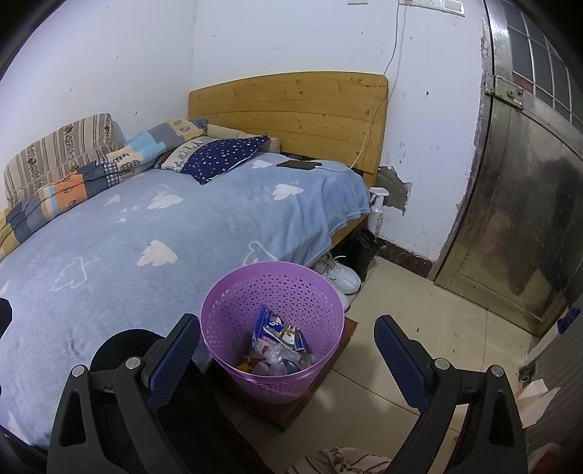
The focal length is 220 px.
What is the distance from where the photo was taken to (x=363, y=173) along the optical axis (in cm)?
77.5

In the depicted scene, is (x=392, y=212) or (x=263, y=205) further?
(x=392, y=212)

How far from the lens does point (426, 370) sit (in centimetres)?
6.1

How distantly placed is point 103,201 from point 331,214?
0.88 m

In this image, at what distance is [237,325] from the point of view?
1.401 ft

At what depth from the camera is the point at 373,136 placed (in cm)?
68.3

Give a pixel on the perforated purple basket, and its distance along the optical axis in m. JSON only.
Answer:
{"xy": [273, 291], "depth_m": 0.427}

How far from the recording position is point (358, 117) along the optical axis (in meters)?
0.68

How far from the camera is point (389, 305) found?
747 mm

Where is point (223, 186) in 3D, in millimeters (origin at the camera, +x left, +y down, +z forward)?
(209, -214, 687)

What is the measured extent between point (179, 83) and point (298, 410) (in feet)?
6.00

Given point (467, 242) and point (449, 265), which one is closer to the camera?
point (467, 242)

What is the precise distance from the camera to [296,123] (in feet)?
2.75

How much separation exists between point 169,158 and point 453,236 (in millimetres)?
1312

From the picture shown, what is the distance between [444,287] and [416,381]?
98.4 cm

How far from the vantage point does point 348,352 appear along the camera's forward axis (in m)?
0.60

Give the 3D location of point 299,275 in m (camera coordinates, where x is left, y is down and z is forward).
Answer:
(-0.021, 0.041, 0.391)
